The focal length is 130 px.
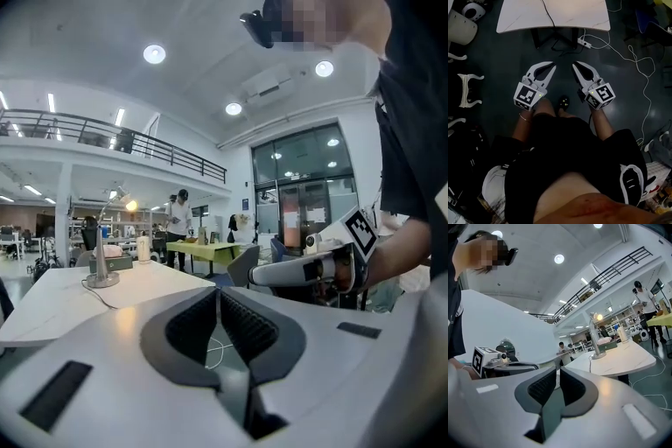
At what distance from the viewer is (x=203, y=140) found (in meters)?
4.716

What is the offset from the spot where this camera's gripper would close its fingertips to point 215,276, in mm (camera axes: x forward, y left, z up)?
(1304, 94, -539)

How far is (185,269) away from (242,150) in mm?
4929

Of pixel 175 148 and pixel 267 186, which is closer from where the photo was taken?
pixel 175 148

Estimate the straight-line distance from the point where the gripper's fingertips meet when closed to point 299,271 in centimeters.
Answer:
8.7

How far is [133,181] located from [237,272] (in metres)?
3.682

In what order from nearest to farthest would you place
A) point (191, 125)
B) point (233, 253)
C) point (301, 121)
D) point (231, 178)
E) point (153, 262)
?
point (153, 262), point (233, 253), point (301, 121), point (191, 125), point (231, 178)

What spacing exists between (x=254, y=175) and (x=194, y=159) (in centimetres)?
235.4

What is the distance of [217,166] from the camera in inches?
201.66

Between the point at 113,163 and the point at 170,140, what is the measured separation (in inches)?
79.30

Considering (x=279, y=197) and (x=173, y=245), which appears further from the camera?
(x=279, y=197)

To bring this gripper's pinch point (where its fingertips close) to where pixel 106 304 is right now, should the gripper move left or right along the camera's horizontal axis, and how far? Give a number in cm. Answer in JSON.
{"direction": "left", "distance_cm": 35.2}

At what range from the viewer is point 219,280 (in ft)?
4.328

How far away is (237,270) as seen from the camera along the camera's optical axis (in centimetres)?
107.4

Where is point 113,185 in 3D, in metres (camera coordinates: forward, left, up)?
(3.318, 3.424, 1.228)

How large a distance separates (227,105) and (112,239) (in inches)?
208.71

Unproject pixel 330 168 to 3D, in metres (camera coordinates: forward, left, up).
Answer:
(3.322, -3.347, 1.725)

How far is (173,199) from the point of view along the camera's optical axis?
253.1 centimetres

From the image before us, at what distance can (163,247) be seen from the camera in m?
3.246

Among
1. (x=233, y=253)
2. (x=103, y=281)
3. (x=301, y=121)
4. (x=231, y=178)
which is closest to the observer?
(x=103, y=281)

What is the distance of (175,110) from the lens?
351.5 cm

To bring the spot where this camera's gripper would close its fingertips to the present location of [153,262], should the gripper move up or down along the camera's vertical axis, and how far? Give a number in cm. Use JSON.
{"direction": "down", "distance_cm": 21.3}

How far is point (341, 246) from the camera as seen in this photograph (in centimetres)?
13.4

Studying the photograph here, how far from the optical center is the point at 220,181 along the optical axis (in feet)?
17.267

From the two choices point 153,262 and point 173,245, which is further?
point 173,245

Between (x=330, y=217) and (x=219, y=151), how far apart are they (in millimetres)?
4928

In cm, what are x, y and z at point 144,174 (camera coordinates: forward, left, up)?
(286.5, 198.2, 123.7)
